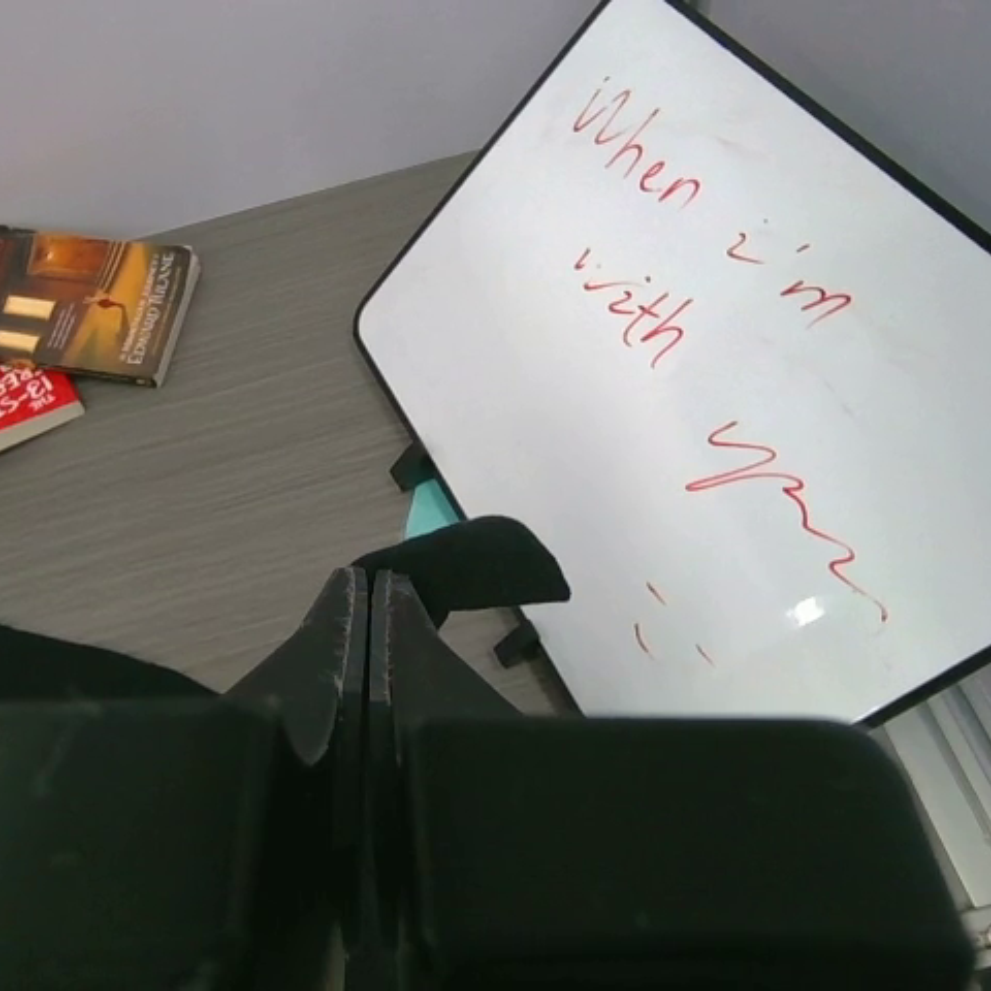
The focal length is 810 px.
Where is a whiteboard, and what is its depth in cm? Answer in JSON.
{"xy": [684, 335], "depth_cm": 43.4}
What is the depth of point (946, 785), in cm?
45.1
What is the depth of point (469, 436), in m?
0.53
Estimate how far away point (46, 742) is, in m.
0.03
